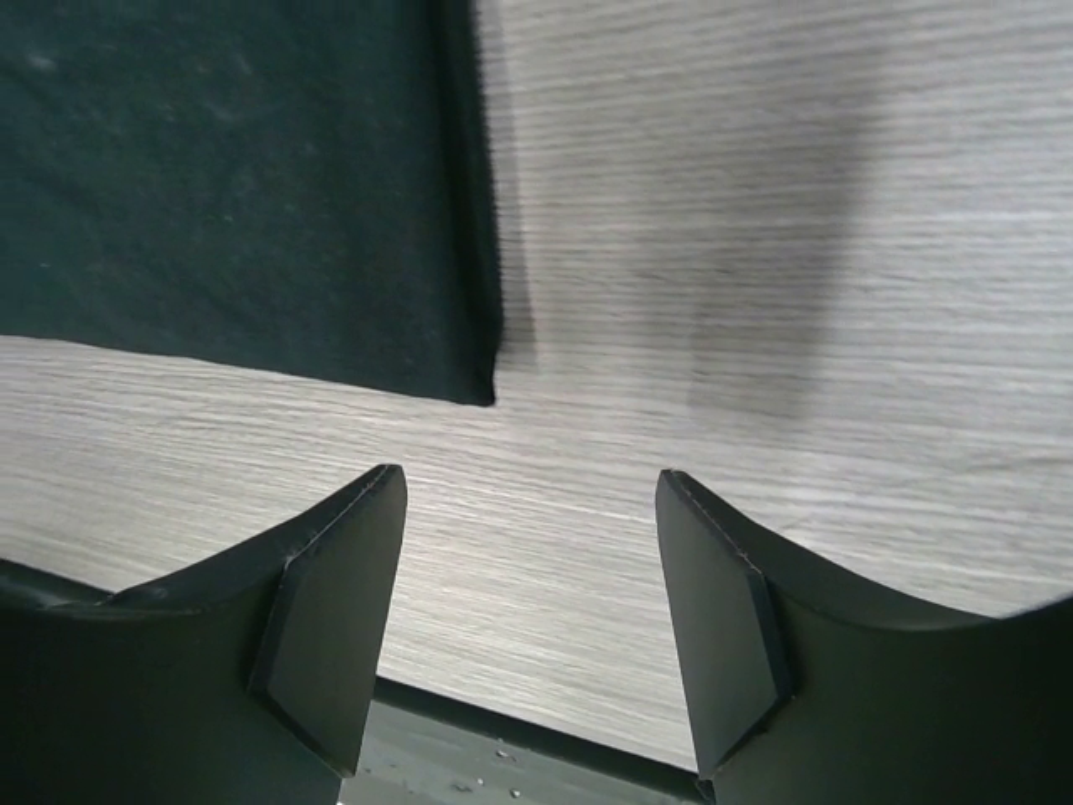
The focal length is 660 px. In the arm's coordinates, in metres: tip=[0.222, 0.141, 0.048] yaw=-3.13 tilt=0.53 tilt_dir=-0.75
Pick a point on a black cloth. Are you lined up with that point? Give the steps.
Black cloth: at (247, 183)
Going straight down, the gripper lands at: (581, 408)
Error right in the picture ≈ -0.083 m
Error up in the picture ≈ 0.056 m
Picture right, in the arm's axes = (cos(yaw), sin(yaw)) = (cos(-3.13), sin(-3.13)) = (-1.000, -0.012)
Picture up, in the arm's axes = (-sin(yaw), cos(yaw)) = (0.012, -1.000)
Move = error right * picture right + error up * picture up = -0.083 * (-1.000, -0.012) + 0.056 * (0.012, -1.000) = (0.084, -0.055) m
Target = tip + move = (0.222, 0.141) + (0.084, -0.055) = (0.306, 0.086) m
Length of the move = sqrt(0.084^2 + (-0.055)^2) = 0.100 m
Lined up (within 0.02 m)? 0.100 >= 0.02, so no
